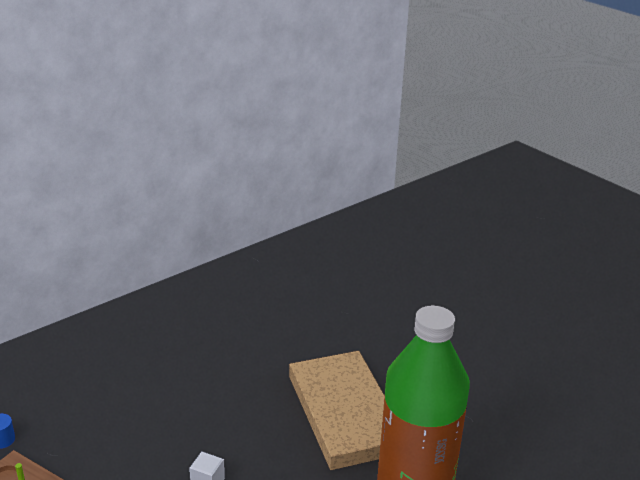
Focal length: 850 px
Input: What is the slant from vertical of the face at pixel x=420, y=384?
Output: 27 deg
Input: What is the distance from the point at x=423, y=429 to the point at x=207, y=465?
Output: 20.7 cm
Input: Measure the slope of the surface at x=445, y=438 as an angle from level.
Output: 90 deg
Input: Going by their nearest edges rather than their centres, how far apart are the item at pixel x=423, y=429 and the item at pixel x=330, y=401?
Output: 2.1 cm
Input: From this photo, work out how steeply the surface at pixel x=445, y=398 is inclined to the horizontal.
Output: 63 deg
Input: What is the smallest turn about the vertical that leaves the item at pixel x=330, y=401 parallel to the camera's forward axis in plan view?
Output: 19 deg
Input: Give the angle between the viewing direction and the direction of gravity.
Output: 58 deg
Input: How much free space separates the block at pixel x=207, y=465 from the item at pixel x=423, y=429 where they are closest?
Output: 13.9 cm
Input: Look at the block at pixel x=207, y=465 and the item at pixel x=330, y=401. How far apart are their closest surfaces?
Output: 9.6 cm
